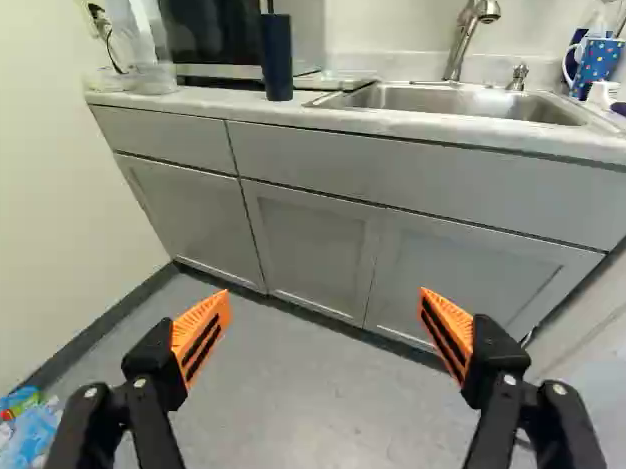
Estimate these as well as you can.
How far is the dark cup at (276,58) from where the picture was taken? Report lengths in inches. Maybe 23.0in.
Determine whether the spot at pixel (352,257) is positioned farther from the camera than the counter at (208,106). yes
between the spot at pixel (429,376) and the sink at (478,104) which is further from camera That's the spot at pixel (429,376).
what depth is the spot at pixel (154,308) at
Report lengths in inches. The camera is 46.4in from the spot at pixel (154,308).
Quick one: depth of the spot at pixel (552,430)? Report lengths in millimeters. Roughly 85mm from the viewpoint.
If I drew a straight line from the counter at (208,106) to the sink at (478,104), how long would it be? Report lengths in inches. Close to 32.5in.
